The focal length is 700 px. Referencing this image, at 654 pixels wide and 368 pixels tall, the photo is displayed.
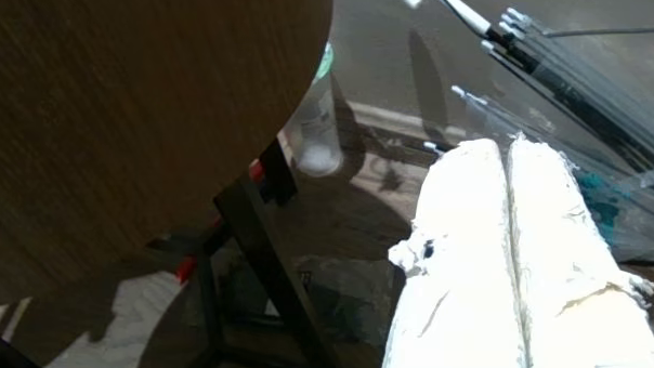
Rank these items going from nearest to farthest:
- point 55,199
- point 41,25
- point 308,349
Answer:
point 41,25
point 55,199
point 308,349

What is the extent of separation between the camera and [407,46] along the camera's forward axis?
0.781 metres

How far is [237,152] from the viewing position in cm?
37.1

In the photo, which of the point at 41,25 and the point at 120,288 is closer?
the point at 41,25

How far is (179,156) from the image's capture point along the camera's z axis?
0.346 metres

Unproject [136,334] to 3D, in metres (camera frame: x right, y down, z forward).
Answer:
(-0.219, 0.180, 0.865)

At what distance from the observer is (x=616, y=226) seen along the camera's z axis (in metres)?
0.658

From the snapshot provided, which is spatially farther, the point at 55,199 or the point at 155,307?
the point at 155,307

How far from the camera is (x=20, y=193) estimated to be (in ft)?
1.019

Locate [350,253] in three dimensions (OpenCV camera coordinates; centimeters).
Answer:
(3.2, 9.0, 89.0)

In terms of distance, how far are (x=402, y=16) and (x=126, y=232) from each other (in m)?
0.475

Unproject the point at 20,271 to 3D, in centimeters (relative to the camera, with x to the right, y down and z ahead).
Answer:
(-13.7, 4.0, 34.4)

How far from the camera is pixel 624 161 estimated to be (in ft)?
2.028

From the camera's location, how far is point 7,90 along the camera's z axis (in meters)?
0.275

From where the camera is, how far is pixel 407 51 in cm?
78.8

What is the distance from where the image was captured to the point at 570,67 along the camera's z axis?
611 millimetres

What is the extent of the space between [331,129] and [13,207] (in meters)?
0.655

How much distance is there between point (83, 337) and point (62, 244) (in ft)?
1.915

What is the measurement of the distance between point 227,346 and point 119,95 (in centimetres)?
54.5

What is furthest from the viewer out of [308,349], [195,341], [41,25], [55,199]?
[195,341]

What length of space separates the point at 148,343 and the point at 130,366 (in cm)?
3.2

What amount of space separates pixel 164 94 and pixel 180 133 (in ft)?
0.080

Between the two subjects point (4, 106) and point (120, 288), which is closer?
point (4, 106)
